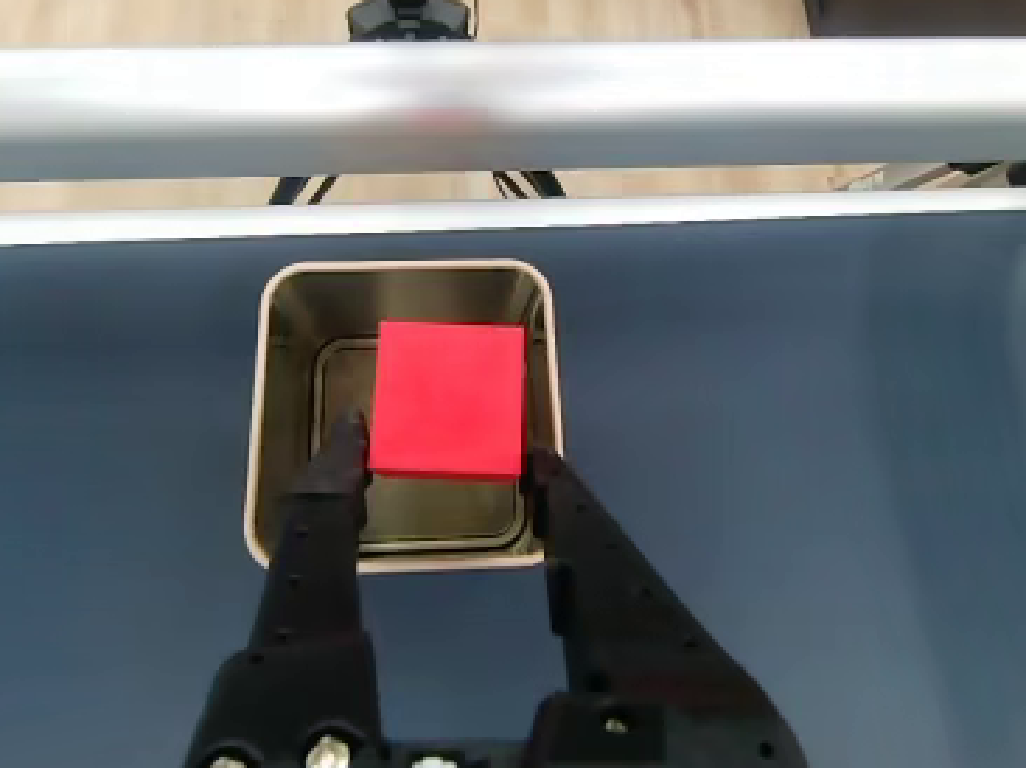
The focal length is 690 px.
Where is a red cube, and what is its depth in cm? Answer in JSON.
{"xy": [447, 421], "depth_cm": 14.8}
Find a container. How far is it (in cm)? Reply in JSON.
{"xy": [323, 315], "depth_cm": 21.5}
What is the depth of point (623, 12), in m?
1.168
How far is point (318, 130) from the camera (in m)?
0.185
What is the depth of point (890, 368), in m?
0.260
